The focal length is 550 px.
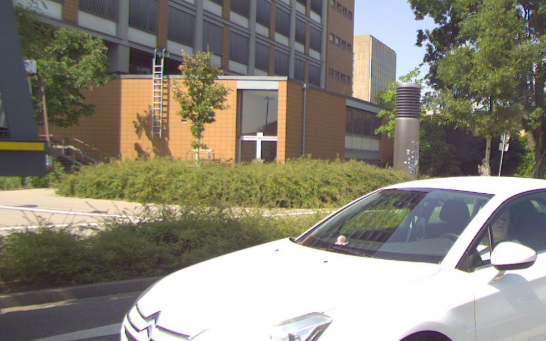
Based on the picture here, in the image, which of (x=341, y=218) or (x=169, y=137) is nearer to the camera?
(x=341, y=218)

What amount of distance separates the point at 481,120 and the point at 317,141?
1567cm

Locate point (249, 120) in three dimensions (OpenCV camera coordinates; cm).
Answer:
(-106, -237, 2743)

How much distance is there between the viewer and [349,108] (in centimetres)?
3121

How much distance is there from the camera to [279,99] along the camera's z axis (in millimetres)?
25273

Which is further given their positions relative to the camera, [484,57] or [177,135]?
[177,135]

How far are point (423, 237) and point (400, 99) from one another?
15.6 metres

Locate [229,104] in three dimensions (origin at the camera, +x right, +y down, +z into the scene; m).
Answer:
(-1.93, -2.94, 26.28)

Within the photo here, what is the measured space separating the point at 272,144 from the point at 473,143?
21.7 meters

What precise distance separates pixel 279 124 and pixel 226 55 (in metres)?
18.3

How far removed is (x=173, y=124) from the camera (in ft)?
90.2

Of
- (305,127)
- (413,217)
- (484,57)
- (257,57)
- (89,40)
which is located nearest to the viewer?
(413,217)

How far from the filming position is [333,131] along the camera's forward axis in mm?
29243

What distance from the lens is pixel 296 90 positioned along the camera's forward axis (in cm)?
2580

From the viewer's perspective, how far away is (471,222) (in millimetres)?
3152

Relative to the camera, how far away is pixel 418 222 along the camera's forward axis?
15.8 feet

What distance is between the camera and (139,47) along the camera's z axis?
34.1m

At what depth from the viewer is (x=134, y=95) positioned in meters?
28.3

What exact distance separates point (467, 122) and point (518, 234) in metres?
9.84

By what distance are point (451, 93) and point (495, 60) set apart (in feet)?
4.11

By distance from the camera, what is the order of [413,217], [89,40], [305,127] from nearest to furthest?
[413,217] → [89,40] → [305,127]

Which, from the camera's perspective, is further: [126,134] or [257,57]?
[257,57]

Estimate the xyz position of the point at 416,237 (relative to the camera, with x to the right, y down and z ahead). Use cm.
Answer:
(127, 58, 476)
